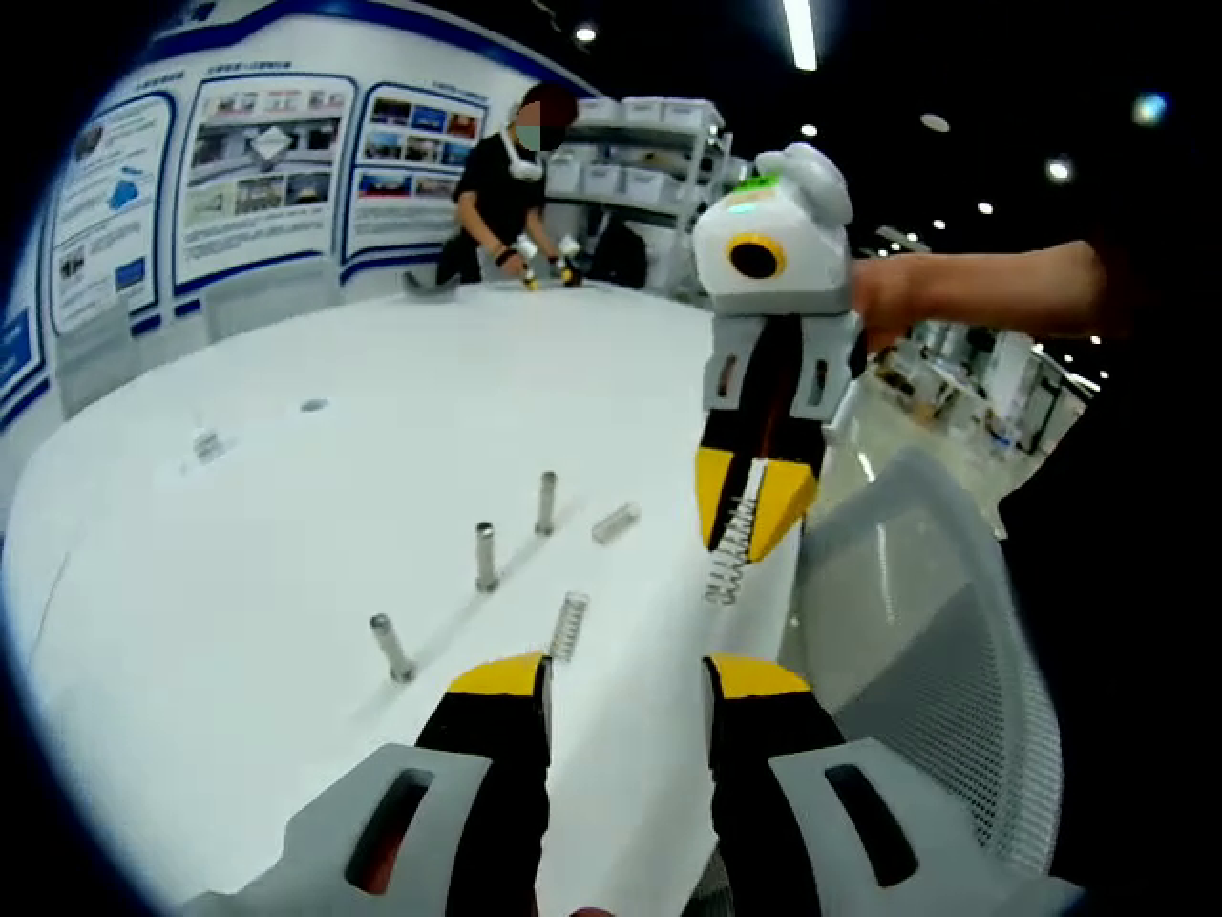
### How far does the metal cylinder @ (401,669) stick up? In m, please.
0.059

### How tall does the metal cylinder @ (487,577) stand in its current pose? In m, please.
0.057

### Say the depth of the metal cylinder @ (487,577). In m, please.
0.268

